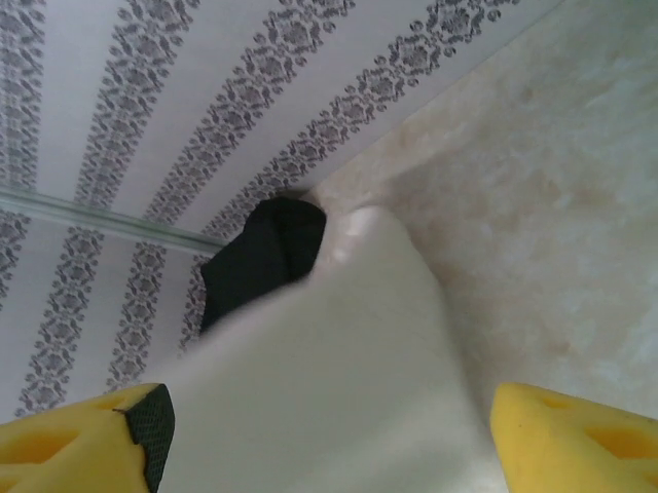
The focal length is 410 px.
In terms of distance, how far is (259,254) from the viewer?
2.346 feet

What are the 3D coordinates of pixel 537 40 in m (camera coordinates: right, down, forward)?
(0.220, -0.223, 0.424)

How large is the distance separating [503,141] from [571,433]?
0.42 metres

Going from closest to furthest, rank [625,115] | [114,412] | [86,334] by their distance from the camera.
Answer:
[114,412], [625,115], [86,334]

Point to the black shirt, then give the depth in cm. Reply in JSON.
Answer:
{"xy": [262, 255], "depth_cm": 70.7}

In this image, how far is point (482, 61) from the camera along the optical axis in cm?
48.1

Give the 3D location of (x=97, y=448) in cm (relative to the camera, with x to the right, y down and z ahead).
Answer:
(-3.9, 3.3, 6.6)

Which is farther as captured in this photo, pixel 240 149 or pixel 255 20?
pixel 240 149

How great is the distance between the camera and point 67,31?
0.46 m

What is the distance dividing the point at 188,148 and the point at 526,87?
0.50 meters

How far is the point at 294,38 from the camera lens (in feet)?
1.52

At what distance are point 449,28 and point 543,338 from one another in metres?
0.34

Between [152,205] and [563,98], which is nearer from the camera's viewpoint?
[563,98]

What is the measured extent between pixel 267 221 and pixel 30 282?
0.49 m

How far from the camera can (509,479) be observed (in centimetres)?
8.7

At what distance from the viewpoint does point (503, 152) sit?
0.43 meters

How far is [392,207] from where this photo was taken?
561mm

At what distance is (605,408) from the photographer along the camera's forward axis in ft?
0.25
